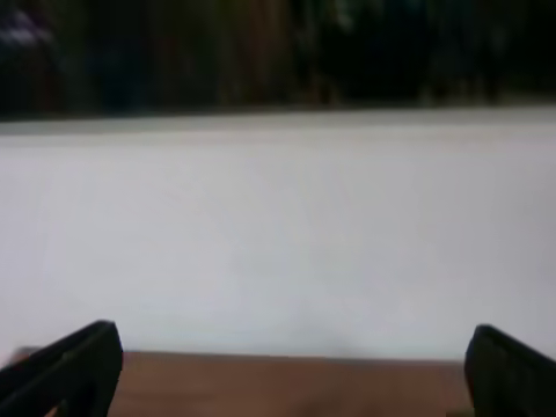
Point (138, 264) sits 62 cm from the camera.
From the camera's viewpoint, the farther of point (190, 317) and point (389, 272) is point (190, 317).
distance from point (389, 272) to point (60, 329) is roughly 60 cm
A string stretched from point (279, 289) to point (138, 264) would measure 23 cm.
